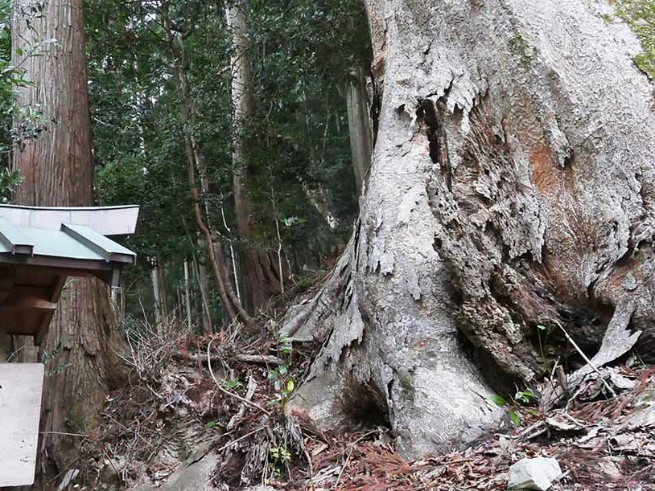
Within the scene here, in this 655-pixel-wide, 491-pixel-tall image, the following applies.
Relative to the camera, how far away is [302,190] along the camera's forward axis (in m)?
9.90

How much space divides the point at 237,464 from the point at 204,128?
6010 millimetres

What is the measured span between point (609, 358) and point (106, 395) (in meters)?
3.80

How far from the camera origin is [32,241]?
2517 mm

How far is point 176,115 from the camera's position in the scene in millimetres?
8845

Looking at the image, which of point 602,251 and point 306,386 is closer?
point 602,251

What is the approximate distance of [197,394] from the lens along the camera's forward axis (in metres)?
5.14

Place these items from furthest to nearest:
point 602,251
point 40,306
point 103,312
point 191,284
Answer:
1. point 191,284
2. point 103,312
3. point 602,251
4. point 40,306

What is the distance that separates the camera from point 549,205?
12.7ft

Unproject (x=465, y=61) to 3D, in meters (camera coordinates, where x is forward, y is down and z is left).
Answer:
(4.29, -1.10, -0.81)

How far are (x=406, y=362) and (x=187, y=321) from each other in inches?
140

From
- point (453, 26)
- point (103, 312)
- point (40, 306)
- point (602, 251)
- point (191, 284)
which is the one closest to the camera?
point (40, 306)

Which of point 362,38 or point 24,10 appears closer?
point 24,10

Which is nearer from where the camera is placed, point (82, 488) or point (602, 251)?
point (602, 251)

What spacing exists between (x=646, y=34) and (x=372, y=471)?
276cm

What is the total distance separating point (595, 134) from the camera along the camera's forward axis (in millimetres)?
3846

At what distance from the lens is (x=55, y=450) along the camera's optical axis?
17.4ft

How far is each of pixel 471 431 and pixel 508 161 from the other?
1.54 m

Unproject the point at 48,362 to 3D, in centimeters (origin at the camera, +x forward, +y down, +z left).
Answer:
(536, 96, 227)

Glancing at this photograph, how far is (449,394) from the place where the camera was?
358 centimetres

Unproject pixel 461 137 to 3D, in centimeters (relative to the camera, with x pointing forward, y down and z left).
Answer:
(418, -63, -76)

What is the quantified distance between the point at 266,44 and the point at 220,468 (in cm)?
630

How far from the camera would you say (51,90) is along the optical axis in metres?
6.10
